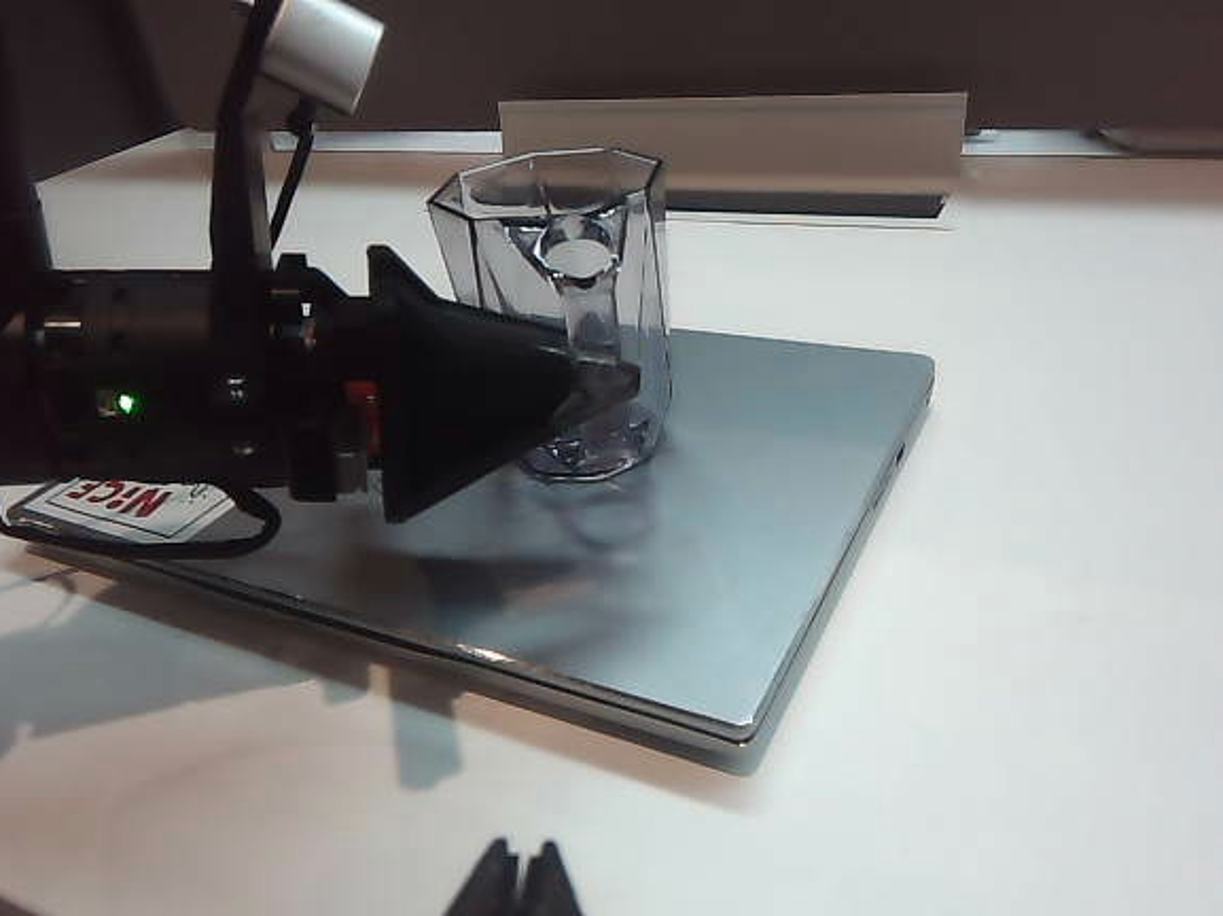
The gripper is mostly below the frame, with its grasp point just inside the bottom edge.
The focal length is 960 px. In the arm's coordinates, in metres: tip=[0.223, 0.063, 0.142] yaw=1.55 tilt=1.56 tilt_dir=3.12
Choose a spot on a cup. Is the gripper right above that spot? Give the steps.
Cup: pixel (562, 295)
Where the gripper would land: below the picture
Offset right in the picture ≈ -0.015 m
Offset up in the picture ≈ 0.228 m
Picture right, in the arm's axes = (cos(yaw), sin(yaw)) = (cos(1.55), sin(1.55)) = (0.021, 1.000)
Picture up, in the arm's axes = (-sin(yaw), cos(yaw)) = (-1.000, 0.021)
Move = offset right · picture right + offset up · picture up = -0.015 · (0.021, 1.000) + 0.228 · (-1.000, 0.021) = (-0.228, -0.010) m
Target = tip + move = (0.223, 0.063) + (-0.228, -0.010) = (-0.005, 0.053) m
Distance to move = √((-0.228)² + (-0.010)²) = 0.228 m
Lined up (within 0.02 m)? 0.228 ≥ 0.02, so no
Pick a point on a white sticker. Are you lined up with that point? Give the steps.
White sticker: pixel (136, 503)
Where the gripper would land: below the picture
Offset right in the picture ≈ -0.198 m
Offset up in the picture ≈ 0.262 m
Picture right, in the arm's axes = (cos(yaw), sin(yaw)) = (cos(1.55), sin(1.55)) = (0.021, 1.000)
Picture up, in the arm's axes = (-sin(yaw), cos(yaw)) = (-1.000, 0.021)
Move = offset right · picture right + offset up · picture up = -0.198 · (0.021, 1.000) + 0.262 · (-1.000, 0.021) = (-0.266, -0.192) m
Target = tip + move = (0.223, 0.063) + (-0.266, -0.192) = (-0.043, -0.129) m
Distance to move = √((-0.266)² + (-0.192)²) = 0.328 m
Lined up (within 0.02 m)? 0.328 ≥ 0.02, so no
